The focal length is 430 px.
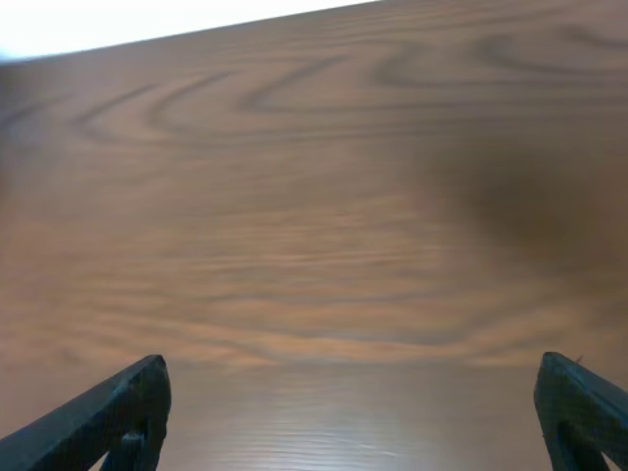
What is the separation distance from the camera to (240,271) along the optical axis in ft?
1.203

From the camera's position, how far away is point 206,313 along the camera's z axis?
1.192 feet

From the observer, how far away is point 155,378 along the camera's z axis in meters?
0.094

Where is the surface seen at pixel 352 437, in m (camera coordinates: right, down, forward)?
(0.028, 0.144, 0.300)

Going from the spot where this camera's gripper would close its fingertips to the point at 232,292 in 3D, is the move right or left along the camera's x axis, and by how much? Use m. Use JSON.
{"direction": "left", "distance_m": 0.075}

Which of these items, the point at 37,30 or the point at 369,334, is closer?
the point at 369,334

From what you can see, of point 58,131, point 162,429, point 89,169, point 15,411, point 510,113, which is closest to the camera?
point 162,429

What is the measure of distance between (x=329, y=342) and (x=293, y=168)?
0.513 feet

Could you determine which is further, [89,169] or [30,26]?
[30,26]

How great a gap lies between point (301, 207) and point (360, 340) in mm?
124

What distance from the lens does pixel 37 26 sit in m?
0.485

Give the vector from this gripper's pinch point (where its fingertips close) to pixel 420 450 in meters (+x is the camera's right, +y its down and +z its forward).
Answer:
(0.065, 0.113, 0.190)

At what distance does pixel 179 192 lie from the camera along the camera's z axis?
410 mm

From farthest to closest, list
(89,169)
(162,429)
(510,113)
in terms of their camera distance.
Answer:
(89,169) → (510,113) → (162,429)

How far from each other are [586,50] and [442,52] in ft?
0.397

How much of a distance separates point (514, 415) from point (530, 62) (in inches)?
11.33

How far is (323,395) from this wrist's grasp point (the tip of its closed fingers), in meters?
0.236

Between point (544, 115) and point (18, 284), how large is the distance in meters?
0.503

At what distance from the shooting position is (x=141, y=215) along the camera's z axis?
0.414 metres

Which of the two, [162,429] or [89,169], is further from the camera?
[89,169]

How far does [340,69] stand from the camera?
1.325ft

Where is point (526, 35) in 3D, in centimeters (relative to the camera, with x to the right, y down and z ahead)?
(19.0, -17.8, 36.1)

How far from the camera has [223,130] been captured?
42.0 cm

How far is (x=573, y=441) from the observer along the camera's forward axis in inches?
2.93

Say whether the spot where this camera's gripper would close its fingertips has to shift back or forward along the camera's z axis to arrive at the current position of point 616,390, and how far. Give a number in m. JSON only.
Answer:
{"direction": "back", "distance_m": 0.024}

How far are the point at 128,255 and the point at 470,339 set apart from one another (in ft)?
1.003

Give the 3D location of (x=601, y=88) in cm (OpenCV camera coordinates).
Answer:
(23.6, -12.1, 32.7)
